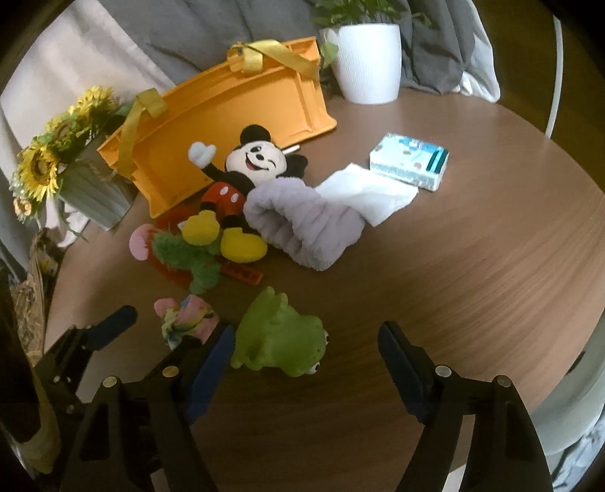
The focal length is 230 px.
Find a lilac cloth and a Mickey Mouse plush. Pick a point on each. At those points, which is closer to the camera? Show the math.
Lilac cloth: pixel (314, 229), depth ≈ 14.2 cm
Mickey Mouse plush: pixel (255, 163), depth ≈ 19.9 cm
Depths: 14.2 < 19.9
Closer to the camera: lilac cloth
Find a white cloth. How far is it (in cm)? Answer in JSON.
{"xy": [374, 195], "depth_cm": 18.3}
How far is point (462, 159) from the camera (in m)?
0.206
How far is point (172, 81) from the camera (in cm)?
33.9
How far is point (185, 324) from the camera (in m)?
0.134
